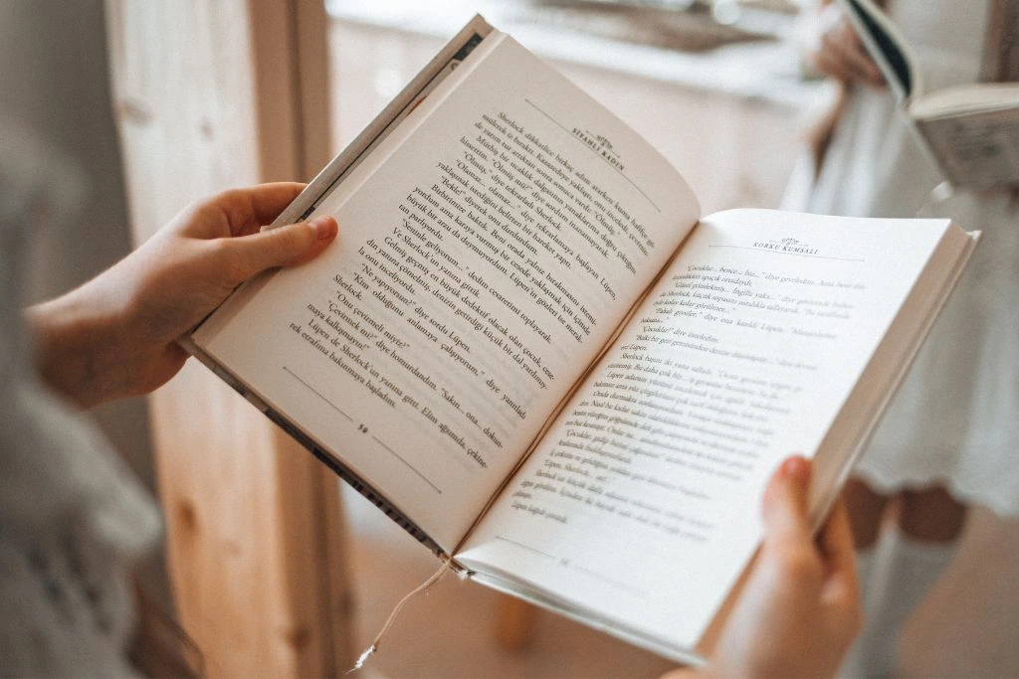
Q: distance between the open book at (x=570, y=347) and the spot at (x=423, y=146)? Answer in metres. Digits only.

0.099

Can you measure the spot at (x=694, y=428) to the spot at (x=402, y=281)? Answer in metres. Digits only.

0.123

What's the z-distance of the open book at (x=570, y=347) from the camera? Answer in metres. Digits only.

0.519

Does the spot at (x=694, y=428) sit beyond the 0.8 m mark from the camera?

no

